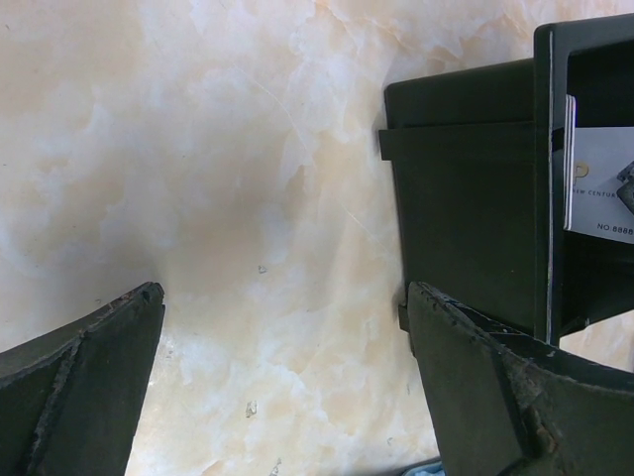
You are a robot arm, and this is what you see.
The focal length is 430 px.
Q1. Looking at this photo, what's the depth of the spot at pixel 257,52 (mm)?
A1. approx. 159 mm

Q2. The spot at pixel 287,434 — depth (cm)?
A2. approx. 19.9 cm

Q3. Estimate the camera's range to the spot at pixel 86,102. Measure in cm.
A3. approx. 12.7 cm

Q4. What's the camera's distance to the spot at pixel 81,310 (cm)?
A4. approx. 13.5 cm

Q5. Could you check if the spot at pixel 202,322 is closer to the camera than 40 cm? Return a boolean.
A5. true

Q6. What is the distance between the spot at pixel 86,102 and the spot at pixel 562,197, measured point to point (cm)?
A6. approx. 15.8 cm

